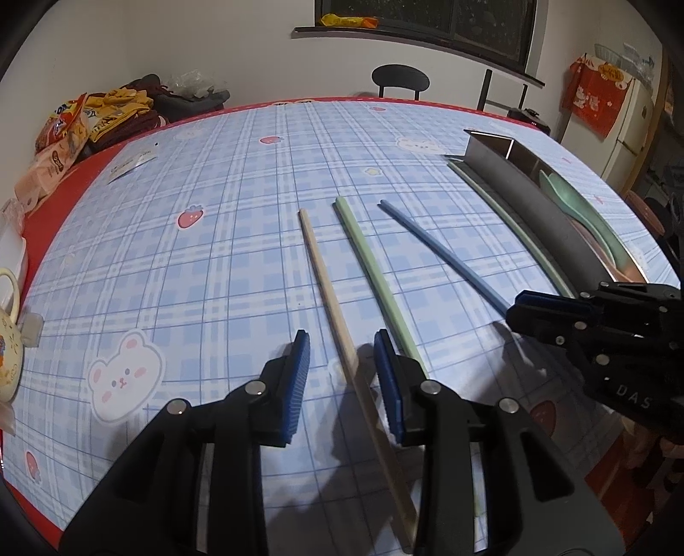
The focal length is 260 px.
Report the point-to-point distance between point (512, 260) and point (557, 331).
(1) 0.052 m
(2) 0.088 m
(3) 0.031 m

(2)

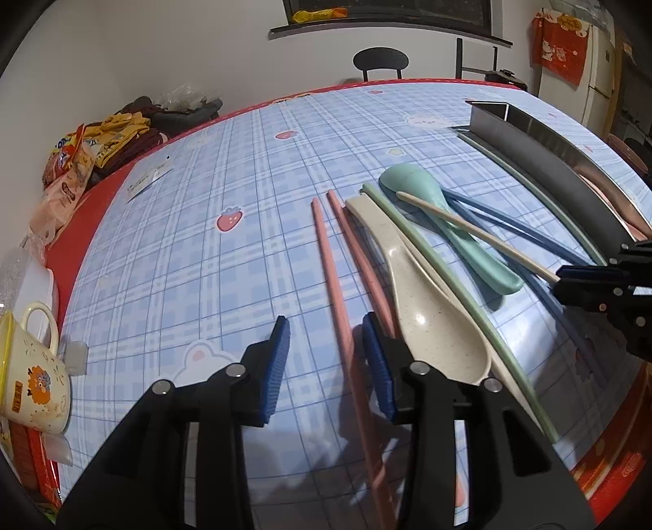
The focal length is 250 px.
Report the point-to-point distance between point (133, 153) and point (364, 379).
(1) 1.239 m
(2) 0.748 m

(2)

